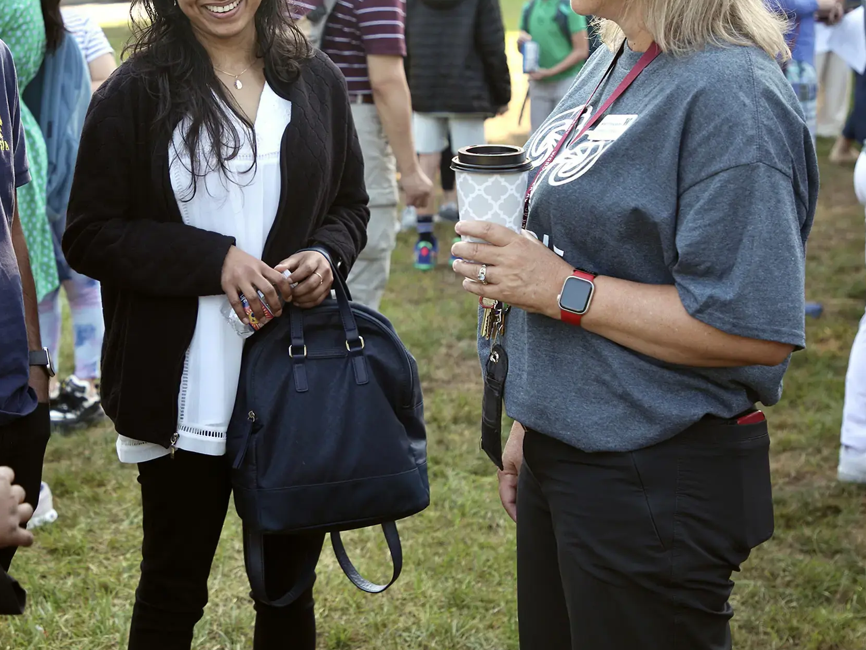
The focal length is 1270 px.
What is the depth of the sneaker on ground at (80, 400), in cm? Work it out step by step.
Edge pixels: (70, 375), (70, 430)
Actual span ≈ 24.9 cm
Span in pixels = 430 - 375 = 55 px
Depth = focal length × actual span / span in pixels = 1270 × 24.9 / 55 = 575.0 cm
